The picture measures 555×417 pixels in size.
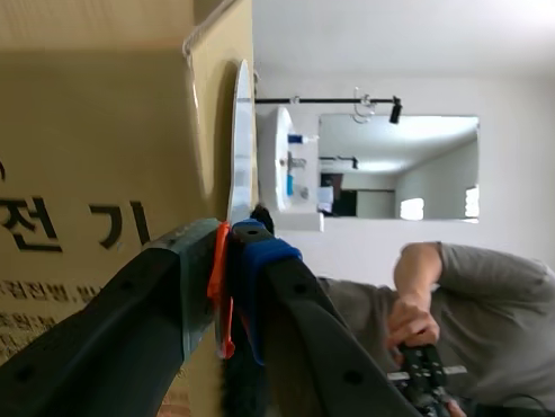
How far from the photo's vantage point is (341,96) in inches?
101.90

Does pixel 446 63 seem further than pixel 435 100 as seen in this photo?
No

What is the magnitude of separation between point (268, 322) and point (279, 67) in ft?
8.326

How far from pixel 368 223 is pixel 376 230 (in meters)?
0.060

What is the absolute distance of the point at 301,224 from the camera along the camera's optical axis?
93.19 inches

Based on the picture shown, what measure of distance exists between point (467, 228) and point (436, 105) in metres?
0.723

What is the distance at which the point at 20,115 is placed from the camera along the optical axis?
0.104 m

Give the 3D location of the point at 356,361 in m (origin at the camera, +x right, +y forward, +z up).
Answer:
(0.011, 0.063, -0.022)

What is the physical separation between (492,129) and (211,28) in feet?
8.905

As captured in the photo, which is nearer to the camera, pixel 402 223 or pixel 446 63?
pixel 446 63

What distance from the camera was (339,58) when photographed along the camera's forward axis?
234.2 cm

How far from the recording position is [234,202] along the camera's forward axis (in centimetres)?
13.2

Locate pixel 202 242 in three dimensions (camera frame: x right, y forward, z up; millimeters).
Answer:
(-17, 97, -8)

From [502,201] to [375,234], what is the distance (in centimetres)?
72.7

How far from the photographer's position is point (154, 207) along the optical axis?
11.6cm

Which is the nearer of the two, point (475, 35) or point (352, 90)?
point (475, 35)

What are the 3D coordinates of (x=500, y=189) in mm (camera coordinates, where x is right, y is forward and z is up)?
(1253, 2490, 104)

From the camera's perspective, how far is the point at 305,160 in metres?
2.614

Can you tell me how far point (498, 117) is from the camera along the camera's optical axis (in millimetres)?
2499

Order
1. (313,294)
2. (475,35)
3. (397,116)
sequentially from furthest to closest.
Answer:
(475,35), (397,116), (313,294)

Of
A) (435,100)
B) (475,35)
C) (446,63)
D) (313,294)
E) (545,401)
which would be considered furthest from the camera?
(435,100)

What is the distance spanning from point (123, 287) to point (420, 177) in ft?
10.101

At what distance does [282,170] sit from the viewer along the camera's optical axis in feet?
7.683
